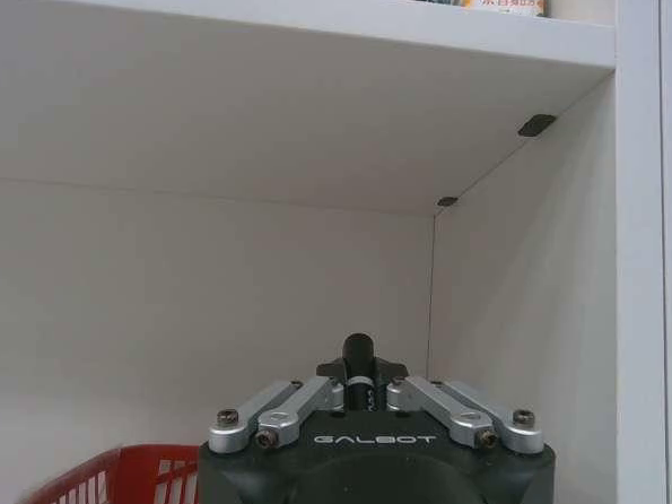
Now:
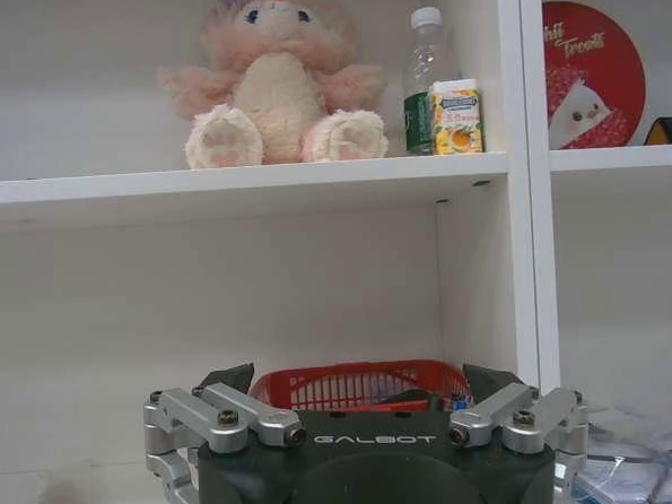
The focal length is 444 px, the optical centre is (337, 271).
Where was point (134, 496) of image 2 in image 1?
out of view
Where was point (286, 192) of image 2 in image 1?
[146, 69]
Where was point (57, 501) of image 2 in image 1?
out of view
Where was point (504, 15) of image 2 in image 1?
out of view
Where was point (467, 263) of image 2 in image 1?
[484, 294]
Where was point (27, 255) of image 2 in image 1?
out of view
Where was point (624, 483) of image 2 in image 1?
out of view
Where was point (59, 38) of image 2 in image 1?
out of view
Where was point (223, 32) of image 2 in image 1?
out of view
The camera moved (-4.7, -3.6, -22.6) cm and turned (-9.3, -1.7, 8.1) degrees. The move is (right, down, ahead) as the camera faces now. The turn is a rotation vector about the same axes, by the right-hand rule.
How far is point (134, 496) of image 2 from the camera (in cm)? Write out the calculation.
Match in image 1: out of view, so can't triangulate
Estimated depth ≈ 51.4 cm
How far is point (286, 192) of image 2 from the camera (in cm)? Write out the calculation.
Match in image 1: (146, 69)
Lens distortion: small
With the camera's turn undone = (146, 69) rotated by (9.3, 1.7, -8.1) degrees = (112, 10)
Parallax in y = 10 - 192 = -182 px
Pixels from centre = 10 - 271 = -261 px
Depth = (focal length × move down - pixels from centre × move ahead) / parallax = (444 × (-3.6) - (-261) × (-22.6)) / (-182) = (-1598.4 - 5898.6) / (-182) = -7497 / (-182) = 41.2 cm
